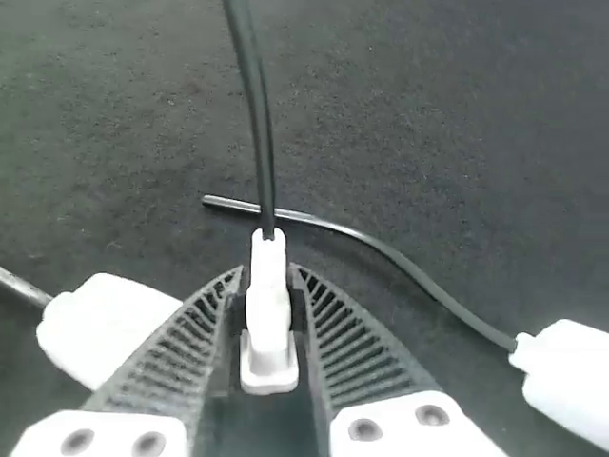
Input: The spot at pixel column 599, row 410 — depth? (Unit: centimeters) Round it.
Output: 13 cm
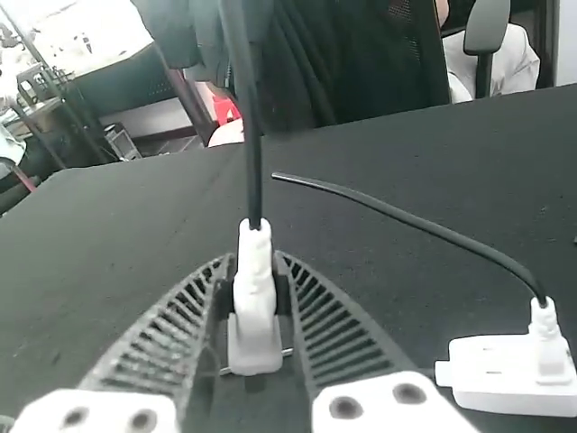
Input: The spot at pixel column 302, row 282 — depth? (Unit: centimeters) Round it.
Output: 12 cm
